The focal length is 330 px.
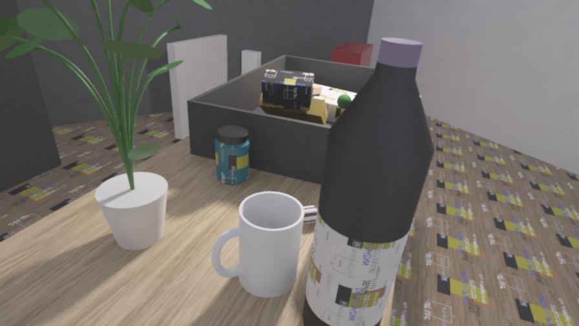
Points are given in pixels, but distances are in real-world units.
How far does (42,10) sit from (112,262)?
304 mm

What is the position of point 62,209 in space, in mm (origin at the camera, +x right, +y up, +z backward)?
(-360, -73, -530)

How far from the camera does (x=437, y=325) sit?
1413 millimetres

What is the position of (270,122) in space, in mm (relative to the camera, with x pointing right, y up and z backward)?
(-36, 76, -632)

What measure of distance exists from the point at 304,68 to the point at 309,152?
0.617 metres

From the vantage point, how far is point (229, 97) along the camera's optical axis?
827 mm

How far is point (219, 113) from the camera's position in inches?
25.94

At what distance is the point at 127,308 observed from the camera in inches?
15.08

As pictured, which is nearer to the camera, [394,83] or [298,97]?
[394,83]

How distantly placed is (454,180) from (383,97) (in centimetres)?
259.2

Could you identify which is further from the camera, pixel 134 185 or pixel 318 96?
pixel 318 96

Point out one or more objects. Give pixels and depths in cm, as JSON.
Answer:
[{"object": "bottle", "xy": [369, 193], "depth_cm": 26.0}, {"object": "jar", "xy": [232, 154], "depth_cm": 59.3}, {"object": "box", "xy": [287, 89], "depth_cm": 78.7}, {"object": "ball", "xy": [344, 101], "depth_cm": 88.6}]

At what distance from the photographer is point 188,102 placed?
2.200ft

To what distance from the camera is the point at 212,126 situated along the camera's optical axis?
0.677 m

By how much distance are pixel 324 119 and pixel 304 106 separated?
0.090m

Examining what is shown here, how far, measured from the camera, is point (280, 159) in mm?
660

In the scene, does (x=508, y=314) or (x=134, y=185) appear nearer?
(x=134, y=185)

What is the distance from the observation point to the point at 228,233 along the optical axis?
37.4 cm
